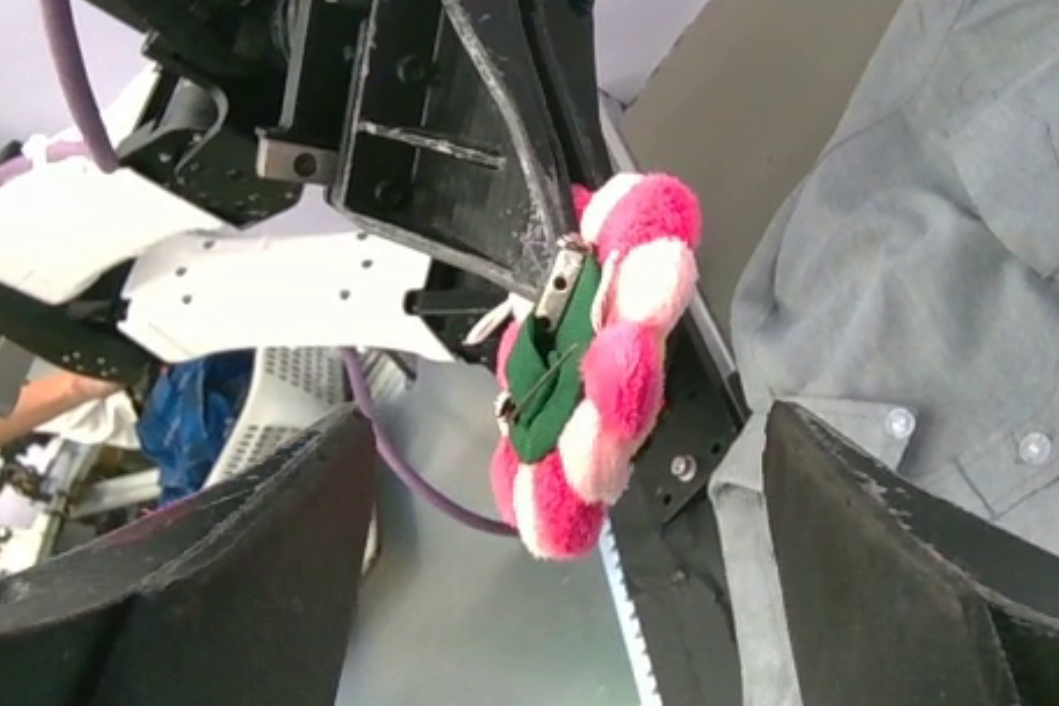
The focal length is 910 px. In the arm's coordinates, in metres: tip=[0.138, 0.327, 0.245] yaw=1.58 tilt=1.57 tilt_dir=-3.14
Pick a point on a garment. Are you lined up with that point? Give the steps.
Garment: at (1043, 277)
Going straight down, the gripper lands at: (569, 419)
Offset right in the picture ≈ 0.007 m
Offset up in the picture ≈ 0.146 m
Picture right, in the arm's axes = (cos(yaw), sin(yaw)) = (cos(1.58), sin(1.58)) = (-0.009, 1.000)
Picture up, in the arm's axes = (-sin(yaw), cos(yaw)) = (-1.000, -0.009)
Move = offset right · picture right + offset up · picture up = 0.007 · (-0.009, 1.000) + 0.146 · (-1.000, -0.009) = (-0.146, 0.006) m
Goal = tip + move = (0.138, 0.327) + (-0.146, 0.006) = (-0.008, 0.333) m
Distance to move = √((-0.146)² + 0.006²) = 0.146 m
Lined up (within 0.02 m)? 0.146 ≥ 0.02, so no
